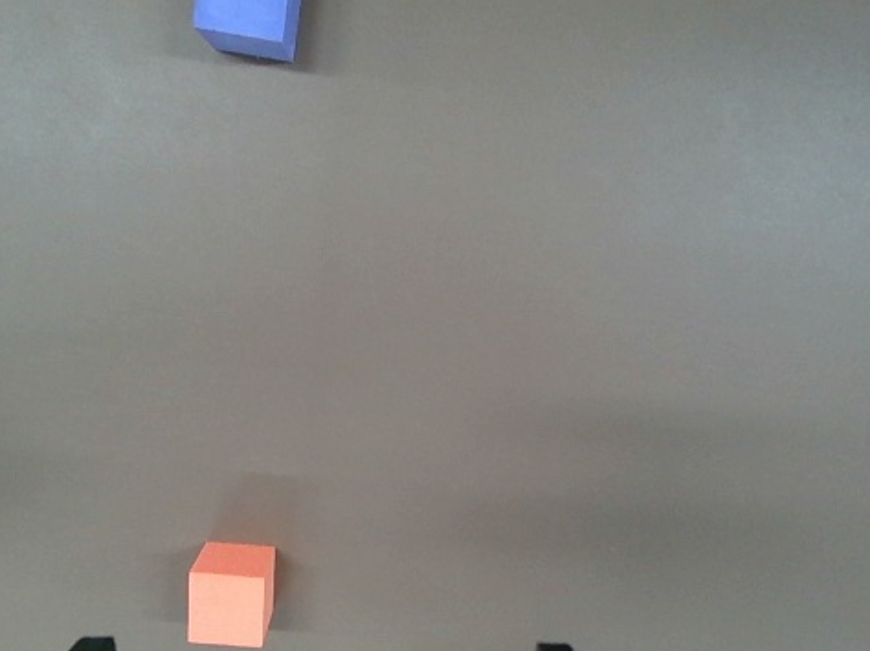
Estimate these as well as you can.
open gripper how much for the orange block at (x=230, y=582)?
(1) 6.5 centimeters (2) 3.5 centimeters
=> (1)
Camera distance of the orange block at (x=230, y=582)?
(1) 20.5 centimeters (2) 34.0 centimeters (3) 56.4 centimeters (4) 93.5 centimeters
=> (3)
